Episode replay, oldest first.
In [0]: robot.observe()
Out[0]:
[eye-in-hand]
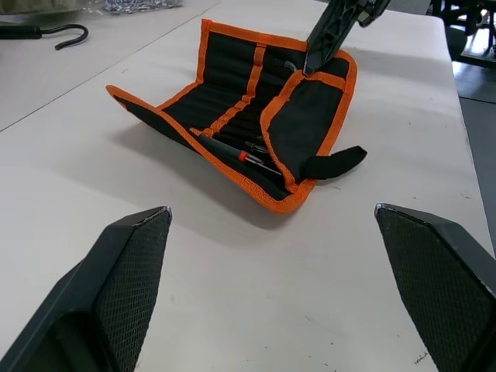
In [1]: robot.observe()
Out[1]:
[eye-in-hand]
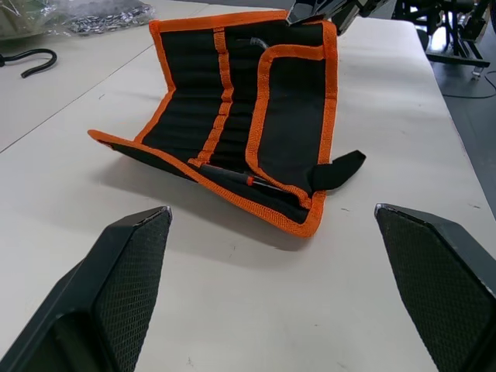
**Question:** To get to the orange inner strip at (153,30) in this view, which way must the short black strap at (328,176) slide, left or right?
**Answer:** left

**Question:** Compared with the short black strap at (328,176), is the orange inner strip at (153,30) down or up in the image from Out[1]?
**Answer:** up

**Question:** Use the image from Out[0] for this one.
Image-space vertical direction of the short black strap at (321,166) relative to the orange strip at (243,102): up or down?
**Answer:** down

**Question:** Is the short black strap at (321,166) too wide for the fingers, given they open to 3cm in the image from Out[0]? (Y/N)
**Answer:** N

